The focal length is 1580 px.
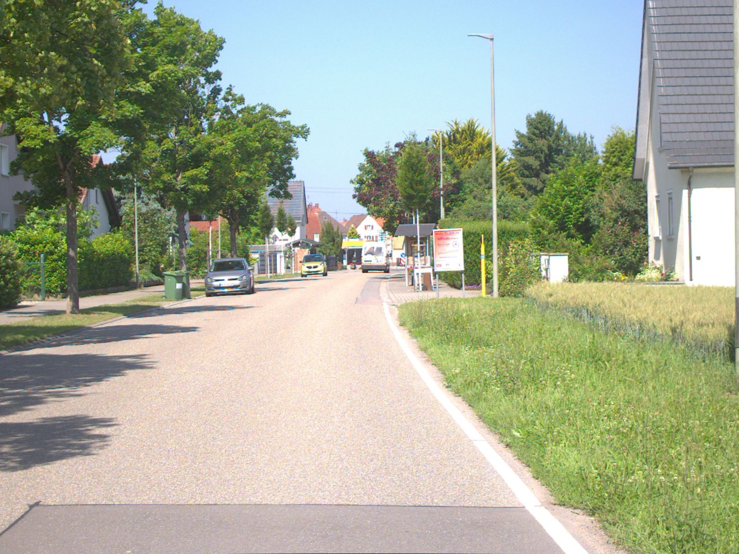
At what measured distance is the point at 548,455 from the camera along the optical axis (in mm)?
11457

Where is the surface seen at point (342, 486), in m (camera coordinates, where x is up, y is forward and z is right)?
(-1.35, 10.29, -0.18)

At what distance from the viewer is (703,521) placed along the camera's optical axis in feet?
24.6

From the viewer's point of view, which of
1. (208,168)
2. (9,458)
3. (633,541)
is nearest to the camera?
(633,541)

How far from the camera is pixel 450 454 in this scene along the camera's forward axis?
1206cm

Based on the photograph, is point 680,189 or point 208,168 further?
point 208,168

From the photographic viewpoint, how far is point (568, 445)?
11.5 m

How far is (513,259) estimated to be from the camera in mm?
51725

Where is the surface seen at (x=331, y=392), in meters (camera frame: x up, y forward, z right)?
(-1.23, 16.95, -0.41)

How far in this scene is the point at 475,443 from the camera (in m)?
12.7

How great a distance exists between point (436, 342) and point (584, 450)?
47.6 feet

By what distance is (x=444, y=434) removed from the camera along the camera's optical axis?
1329cm

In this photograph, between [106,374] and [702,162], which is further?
[702,162]

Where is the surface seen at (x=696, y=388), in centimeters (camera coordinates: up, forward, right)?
(-107, 1523, 314)

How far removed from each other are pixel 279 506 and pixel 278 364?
1156cm

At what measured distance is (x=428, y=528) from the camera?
28.6 ft

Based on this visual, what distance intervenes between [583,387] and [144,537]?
26.3 ft

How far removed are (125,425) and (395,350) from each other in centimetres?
1069

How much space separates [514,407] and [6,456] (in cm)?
456

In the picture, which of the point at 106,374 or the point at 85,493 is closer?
the point at 85,493

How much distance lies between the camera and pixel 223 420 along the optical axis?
14107 millimetres

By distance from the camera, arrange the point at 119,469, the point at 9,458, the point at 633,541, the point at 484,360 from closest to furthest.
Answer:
the point at 633,541 → the point at 119,469 → the point at 9,458 → the point at 484,360

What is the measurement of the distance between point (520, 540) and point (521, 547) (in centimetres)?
18
